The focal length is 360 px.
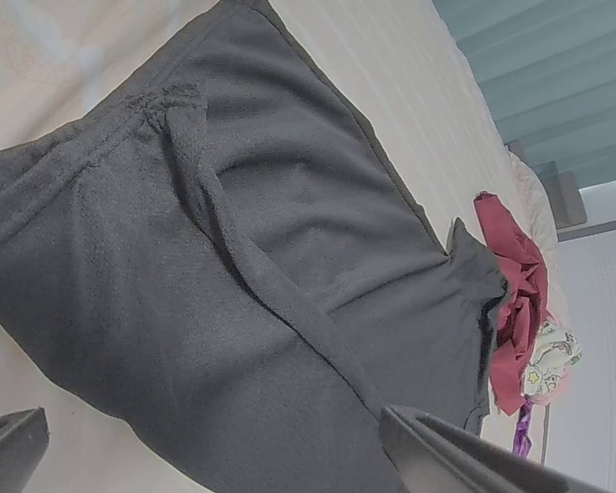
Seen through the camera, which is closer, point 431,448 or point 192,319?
point 431,448

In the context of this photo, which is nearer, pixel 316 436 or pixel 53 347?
pixel 53 347

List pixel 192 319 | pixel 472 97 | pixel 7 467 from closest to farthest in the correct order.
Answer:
pixel 7 467 < pixel 192 319 < pixel 472 97

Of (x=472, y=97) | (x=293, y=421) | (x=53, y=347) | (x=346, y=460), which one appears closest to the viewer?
(x=53, y=347)

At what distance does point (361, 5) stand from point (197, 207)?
45.6 cm

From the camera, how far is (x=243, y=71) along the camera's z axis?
218 millimetres

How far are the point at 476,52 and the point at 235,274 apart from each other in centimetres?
169.3

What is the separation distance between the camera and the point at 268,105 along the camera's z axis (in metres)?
0.228

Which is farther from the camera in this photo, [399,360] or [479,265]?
[479,265]

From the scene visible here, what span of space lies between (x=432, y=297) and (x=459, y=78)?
0.801 m

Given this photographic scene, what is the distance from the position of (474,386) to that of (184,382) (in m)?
0.467

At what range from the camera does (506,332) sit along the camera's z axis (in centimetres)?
61.9

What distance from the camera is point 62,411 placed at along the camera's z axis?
109 mm

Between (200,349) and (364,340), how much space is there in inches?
5.86

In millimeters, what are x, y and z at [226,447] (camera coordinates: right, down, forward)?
(-35, 96, 159)

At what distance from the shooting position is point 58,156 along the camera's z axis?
11.4 centimetres

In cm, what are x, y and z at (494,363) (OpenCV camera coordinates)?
(30.7, 18.5, 56.9)

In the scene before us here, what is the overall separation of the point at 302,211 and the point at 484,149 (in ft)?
2.879

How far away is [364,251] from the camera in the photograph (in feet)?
0.948

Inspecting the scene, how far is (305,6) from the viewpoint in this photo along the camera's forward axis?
32.8 centimetres

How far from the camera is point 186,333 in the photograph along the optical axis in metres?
0.152

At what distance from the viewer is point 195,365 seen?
0.500 ft

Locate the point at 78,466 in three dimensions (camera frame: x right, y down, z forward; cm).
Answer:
(-8.3, 8.8, 10.9)
